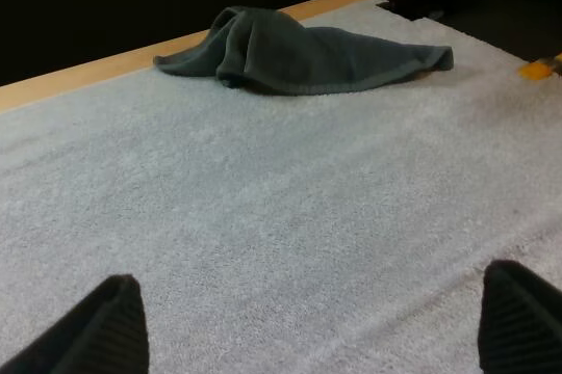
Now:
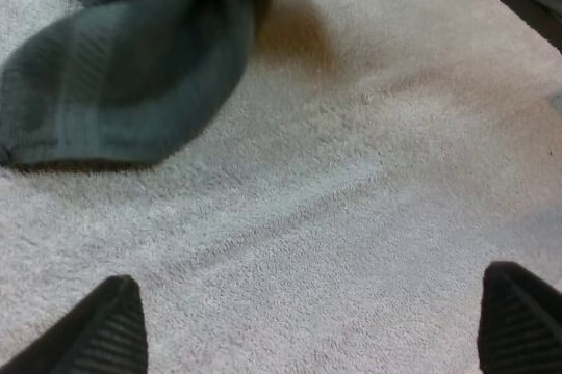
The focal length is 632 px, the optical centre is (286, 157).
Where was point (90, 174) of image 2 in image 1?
out of view
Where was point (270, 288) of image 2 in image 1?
out of view
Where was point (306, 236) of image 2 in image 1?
out of view
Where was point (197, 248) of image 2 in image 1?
out of view
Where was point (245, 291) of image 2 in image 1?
out of view
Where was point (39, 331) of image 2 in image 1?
out of view
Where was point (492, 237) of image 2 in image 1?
out of view
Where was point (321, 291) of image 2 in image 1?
out of view
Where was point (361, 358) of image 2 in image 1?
out of view
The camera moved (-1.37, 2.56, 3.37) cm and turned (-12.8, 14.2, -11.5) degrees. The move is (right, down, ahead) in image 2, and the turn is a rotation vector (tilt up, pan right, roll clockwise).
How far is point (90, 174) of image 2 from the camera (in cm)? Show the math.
In image 1: out of view, so can't triangulate
Estimated depth: about 37.1 cm
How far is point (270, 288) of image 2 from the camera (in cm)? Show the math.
In image 1: out of view, so can't triangulate
Estimated depth: about 36.2 cm
